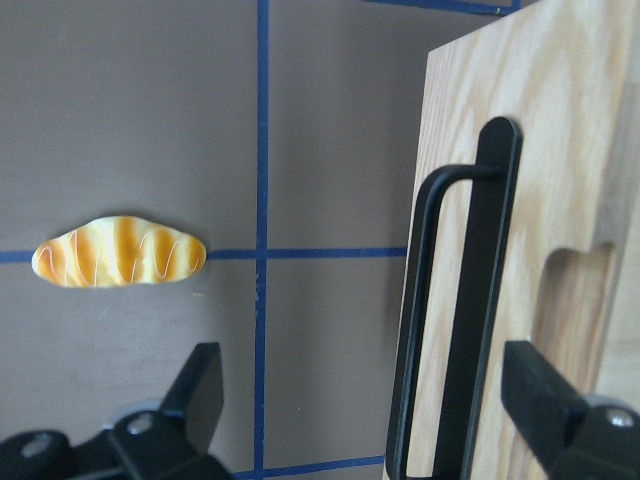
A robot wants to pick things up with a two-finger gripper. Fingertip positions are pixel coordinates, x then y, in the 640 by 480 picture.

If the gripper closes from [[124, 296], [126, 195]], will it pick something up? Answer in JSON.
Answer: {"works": true}

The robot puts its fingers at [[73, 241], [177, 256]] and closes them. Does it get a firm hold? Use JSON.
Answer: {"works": false, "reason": "too_narrow"}

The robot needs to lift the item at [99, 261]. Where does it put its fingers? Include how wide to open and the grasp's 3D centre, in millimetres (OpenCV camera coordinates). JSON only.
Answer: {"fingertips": [[122, 201], [128, 290]], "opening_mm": 78, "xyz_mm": [-173, 7, 399]}

